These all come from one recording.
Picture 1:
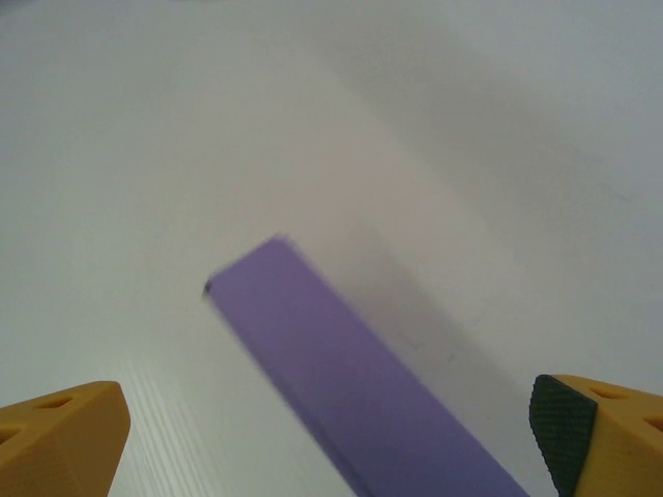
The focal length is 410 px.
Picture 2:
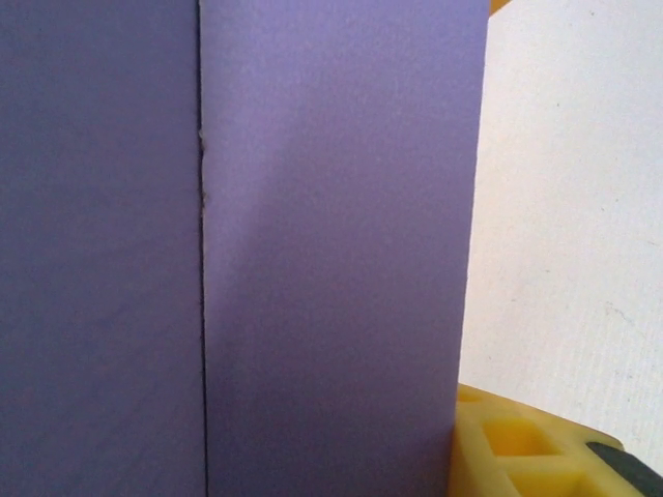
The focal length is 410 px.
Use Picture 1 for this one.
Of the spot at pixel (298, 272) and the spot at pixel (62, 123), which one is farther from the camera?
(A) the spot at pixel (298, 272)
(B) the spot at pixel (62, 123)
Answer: (B) the spot at pixel (62, 123)
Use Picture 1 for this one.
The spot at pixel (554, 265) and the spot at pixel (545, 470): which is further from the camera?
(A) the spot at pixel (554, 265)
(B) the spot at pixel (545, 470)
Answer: (A) the spot at pixel (554, 265)
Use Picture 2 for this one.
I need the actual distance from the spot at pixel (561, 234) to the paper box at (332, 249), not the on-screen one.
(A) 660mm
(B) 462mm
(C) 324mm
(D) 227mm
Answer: (D) 227mm
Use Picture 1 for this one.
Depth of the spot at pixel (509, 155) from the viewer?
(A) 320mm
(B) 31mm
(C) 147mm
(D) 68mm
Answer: (A) 320mm
